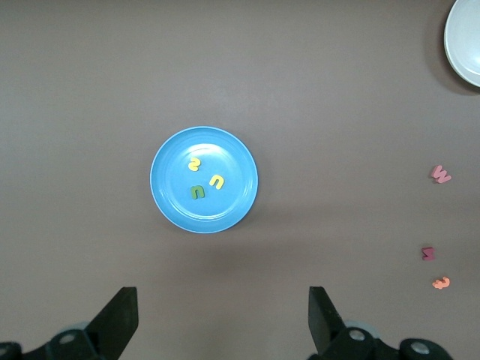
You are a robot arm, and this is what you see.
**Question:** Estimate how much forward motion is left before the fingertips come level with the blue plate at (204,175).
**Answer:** 0.390 metres

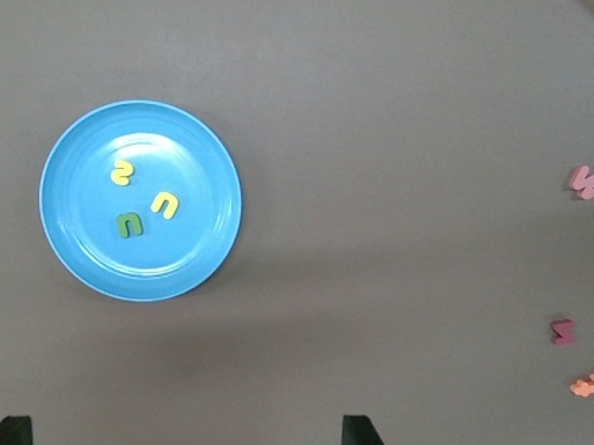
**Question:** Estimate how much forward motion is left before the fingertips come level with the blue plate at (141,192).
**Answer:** 0.371 metres

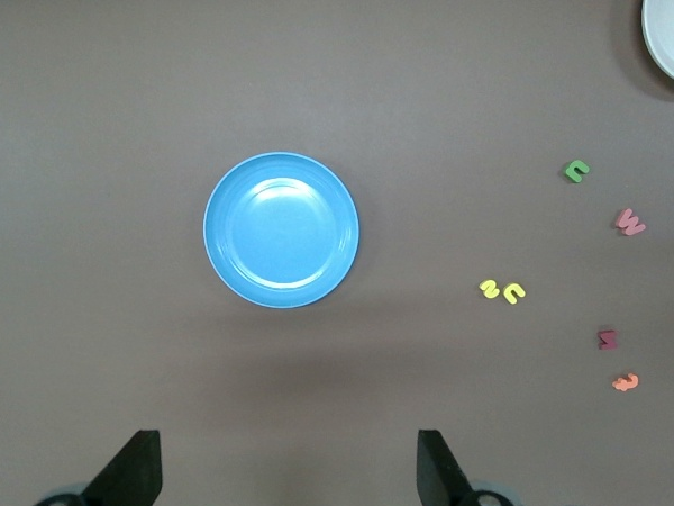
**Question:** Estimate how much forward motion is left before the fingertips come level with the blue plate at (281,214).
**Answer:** 0.413 metres

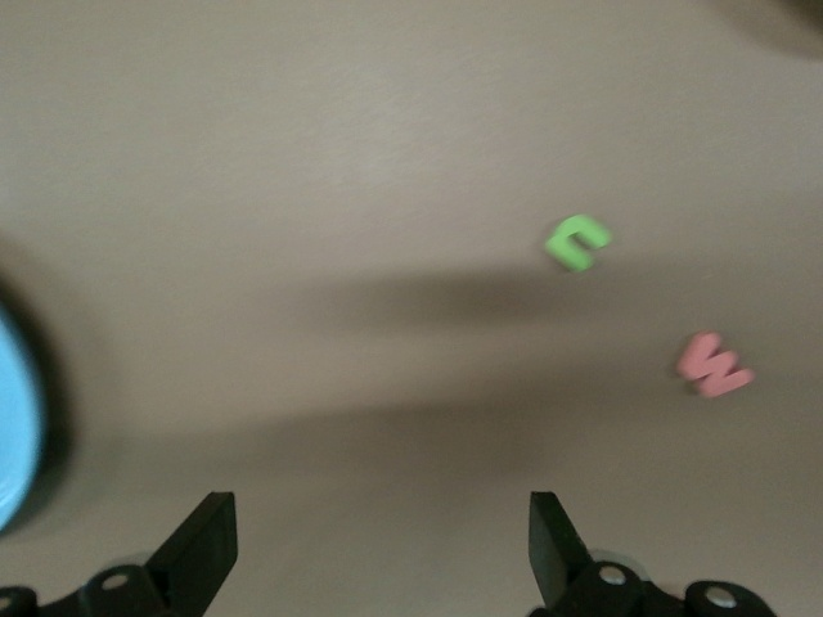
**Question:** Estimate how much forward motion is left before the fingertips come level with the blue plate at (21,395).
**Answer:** 0.104 metres

